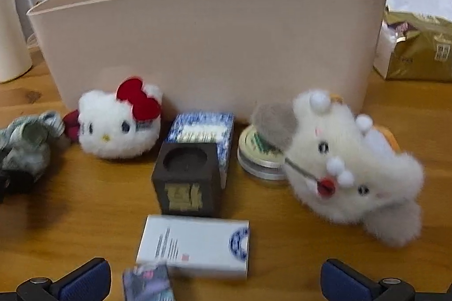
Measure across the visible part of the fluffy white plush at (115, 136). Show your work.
True span ~ 4.1 cm
Edge pixels: (112, 158), (122, 100)
Span in pixels = sqrt((122 - 112)**2 + (158 - 100)**2) = 59 px
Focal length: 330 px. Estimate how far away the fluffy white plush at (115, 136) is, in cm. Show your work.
Distance from the camera = focal length * true span / span in pixels = 330 * 4.1 / 59 = 22.9 cm
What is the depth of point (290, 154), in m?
0.186
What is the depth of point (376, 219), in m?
0.174
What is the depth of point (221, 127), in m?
0.234
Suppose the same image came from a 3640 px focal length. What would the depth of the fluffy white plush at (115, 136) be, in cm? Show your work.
Distance from the camera = focal length * true span / span in pixels = 3640 * 4.1 / 59 = 252.9 cm
